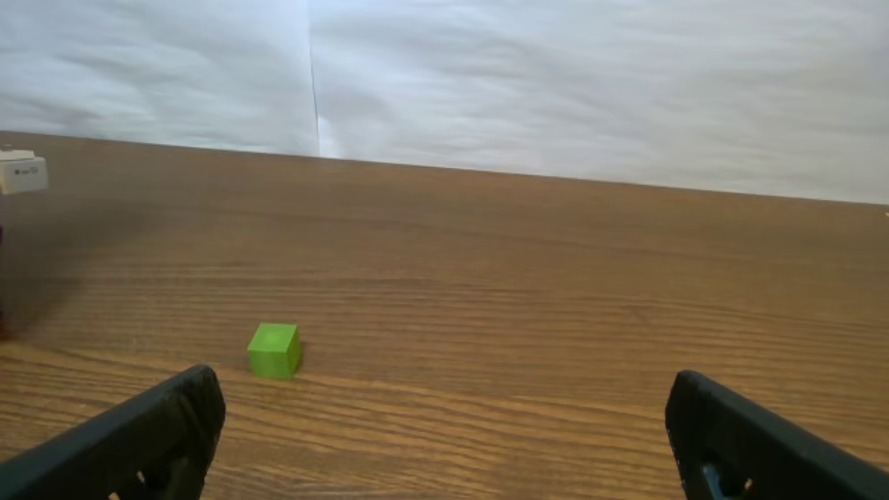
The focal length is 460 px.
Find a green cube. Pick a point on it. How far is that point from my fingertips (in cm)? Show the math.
Where the fingertips would meet: pixel (443, 394), depth ≈ 9.9 cm
Green cube: pixel (272, 349), depth ≈ 30.5 cm
Forward = object depth - fingertip depth = 30.5 - 9.9 = 20.6 cm
Right of the fingertips ≈ -11.4 cm
Down from the fingertips ≈ 3.3 cm
Straight-line distance = √(forward² + right² + down²) = √(20.6² + (-11.4)² + 3.3²) = 23.8 cm
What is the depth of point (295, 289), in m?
0.399
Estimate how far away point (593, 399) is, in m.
0.315
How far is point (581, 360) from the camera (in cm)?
34.7
